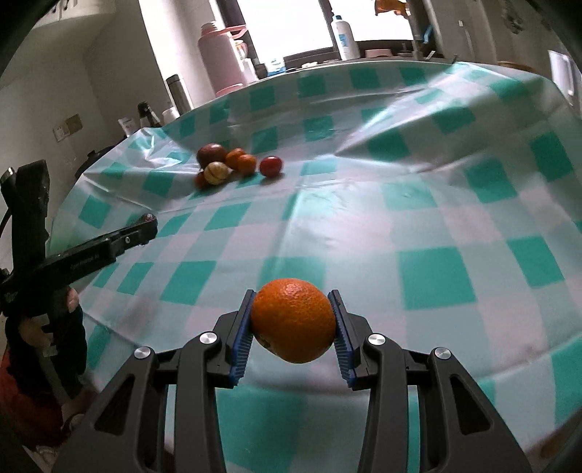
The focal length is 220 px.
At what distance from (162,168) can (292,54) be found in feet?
3.138

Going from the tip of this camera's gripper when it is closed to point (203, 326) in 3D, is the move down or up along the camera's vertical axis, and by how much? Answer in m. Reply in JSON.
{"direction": "down", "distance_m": 0.032}

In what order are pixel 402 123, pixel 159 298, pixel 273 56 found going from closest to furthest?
pixel 159 298 → pixel 402 123 → pixel 273 56

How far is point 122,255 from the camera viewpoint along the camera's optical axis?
1.019 feet

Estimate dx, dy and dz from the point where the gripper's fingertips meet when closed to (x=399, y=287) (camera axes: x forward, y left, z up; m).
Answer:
(0.013, -0.074, 0.004)

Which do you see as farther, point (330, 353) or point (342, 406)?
point (330, 353)

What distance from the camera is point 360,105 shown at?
358 millimetres

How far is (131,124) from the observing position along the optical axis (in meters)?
0.656

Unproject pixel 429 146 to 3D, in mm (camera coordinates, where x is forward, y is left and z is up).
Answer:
(237, -182, 125)

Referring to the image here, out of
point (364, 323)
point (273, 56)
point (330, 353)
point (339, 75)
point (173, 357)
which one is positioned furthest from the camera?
point (273, 56)

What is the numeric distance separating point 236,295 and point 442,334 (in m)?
0.157

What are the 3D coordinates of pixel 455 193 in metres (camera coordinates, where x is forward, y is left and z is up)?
(0.196, -0.181, 0.053)

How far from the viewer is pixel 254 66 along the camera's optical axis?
91.5 centimetres

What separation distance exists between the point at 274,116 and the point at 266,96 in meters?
0.060

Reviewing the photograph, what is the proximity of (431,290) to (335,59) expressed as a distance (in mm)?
1144

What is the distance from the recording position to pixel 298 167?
35.4 cm

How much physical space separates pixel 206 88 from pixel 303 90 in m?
0.511

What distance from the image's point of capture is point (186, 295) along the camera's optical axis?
0.638 feet

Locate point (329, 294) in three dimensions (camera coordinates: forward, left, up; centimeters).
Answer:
(11.4, -2.0, -2.8)

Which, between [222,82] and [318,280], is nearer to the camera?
[318,280]

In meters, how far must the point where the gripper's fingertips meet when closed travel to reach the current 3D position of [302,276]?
0.049

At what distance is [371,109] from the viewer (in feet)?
1.147

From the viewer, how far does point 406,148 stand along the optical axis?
263 mm

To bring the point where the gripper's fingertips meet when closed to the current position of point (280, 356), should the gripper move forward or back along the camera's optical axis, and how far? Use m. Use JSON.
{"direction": "back", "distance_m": 0.039}

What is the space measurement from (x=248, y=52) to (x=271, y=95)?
0.857 meters

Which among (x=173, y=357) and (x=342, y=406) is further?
(x=342, y=406)

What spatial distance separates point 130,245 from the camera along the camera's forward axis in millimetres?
163
